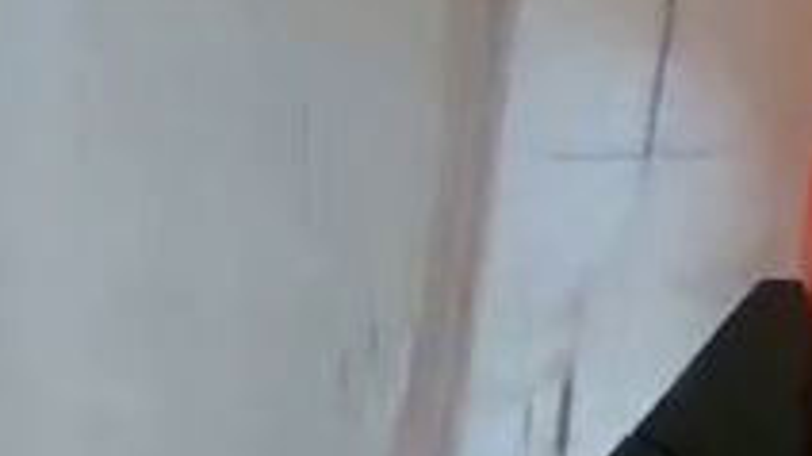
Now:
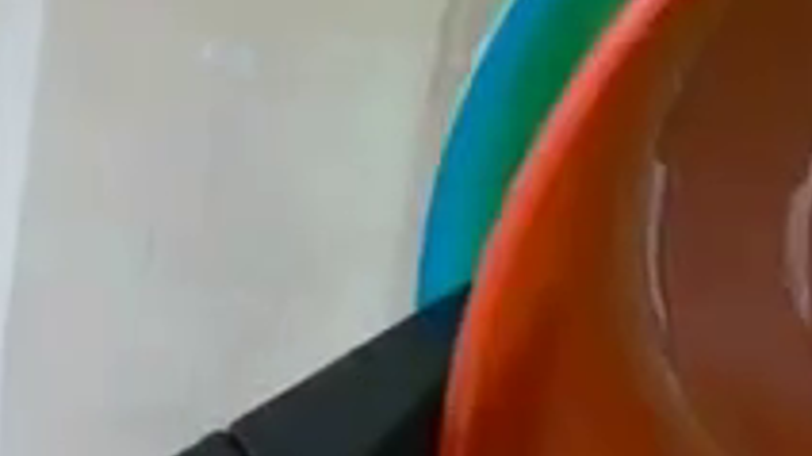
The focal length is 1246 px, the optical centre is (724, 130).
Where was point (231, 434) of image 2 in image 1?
on the gripper
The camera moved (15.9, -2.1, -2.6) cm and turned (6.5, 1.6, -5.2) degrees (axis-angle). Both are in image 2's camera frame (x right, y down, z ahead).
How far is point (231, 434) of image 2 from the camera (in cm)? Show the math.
Match in image 1: it moves with the camera, so can't triangulate
Estimated depth ≈ 7.5 cm
